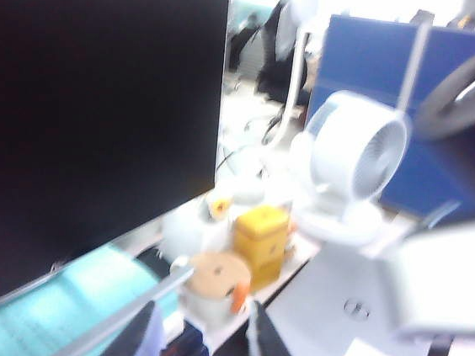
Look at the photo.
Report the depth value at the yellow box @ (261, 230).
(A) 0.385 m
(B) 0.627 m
B
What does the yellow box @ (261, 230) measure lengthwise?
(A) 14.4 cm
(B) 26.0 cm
A
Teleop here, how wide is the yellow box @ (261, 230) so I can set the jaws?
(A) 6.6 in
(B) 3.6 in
B
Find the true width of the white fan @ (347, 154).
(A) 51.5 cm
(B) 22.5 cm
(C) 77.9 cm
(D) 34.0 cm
B
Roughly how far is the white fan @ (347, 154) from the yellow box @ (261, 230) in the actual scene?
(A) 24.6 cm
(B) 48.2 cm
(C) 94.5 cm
A
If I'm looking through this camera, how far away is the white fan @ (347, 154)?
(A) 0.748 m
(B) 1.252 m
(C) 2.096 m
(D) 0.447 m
A
